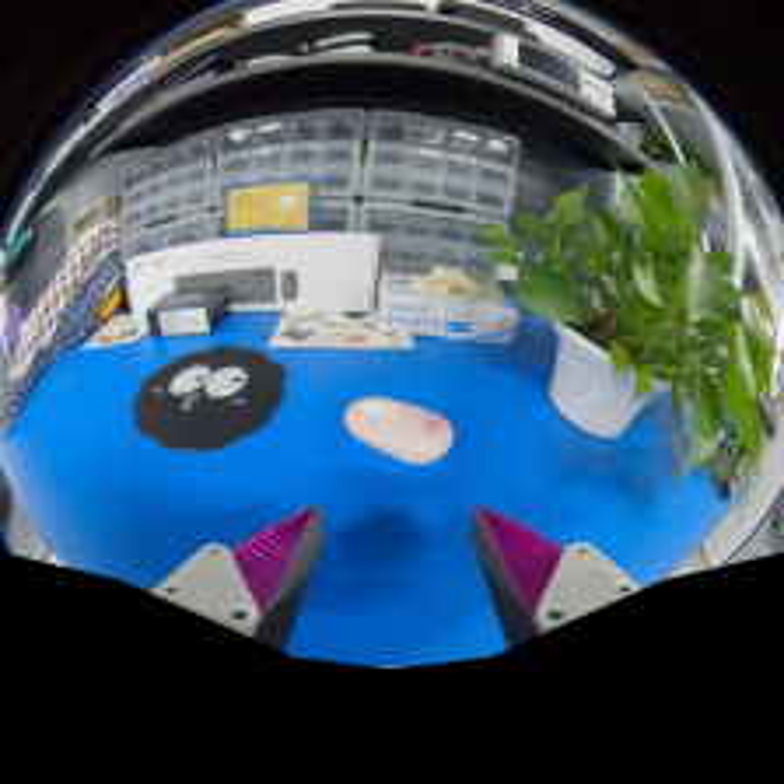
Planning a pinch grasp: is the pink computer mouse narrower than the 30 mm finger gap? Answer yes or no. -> no
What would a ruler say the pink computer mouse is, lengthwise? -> I'd guess 93 mm.
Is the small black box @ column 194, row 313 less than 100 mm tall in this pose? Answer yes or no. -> yes
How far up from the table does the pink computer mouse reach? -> I'd say 29 mm.
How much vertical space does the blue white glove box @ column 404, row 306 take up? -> I'd say 71 mm.
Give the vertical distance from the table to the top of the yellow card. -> Its top is 223 mm up.
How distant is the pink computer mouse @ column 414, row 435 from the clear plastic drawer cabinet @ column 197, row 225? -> ~577 mm
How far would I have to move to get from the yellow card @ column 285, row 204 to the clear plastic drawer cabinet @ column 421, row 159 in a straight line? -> Just about 250 mm.
